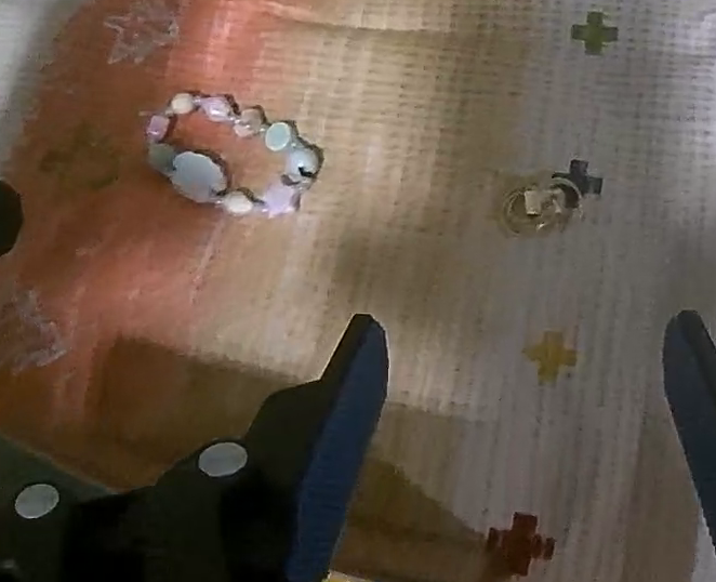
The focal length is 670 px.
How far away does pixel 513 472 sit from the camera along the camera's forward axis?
191 mm

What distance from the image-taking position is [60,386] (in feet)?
0.755

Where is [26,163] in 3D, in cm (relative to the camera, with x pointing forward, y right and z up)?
(26.1, -14.7, 4.6)

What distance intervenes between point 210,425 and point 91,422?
49 mm

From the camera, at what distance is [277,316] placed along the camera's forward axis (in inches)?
8.70

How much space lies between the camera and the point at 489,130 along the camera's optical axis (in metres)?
0.216

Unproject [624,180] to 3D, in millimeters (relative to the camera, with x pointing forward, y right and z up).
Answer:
(198, 85, 35)

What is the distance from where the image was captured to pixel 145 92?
0.256 metres

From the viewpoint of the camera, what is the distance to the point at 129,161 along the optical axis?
0.249 meters

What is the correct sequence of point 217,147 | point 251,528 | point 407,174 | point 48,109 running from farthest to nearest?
point 48,109 > point 217,147 > point 407,174 > point 251,528

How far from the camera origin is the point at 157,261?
235mm

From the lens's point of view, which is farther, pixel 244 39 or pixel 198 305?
pixel 244 39

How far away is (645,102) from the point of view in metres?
0.200

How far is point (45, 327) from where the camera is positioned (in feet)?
0.775

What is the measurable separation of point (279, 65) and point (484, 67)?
0.079m

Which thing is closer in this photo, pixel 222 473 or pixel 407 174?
pixel 222 473

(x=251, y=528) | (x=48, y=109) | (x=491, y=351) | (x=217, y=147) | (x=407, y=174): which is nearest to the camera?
(x=251, y=528)

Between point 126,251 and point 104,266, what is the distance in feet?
0.035

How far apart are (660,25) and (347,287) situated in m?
0.143

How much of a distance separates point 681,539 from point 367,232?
0.453 feet

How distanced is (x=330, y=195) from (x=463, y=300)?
5.9cm

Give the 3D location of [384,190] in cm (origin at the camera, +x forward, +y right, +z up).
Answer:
(22.2, 0.9, 3.3)

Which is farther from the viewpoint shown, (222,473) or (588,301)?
(588,301)
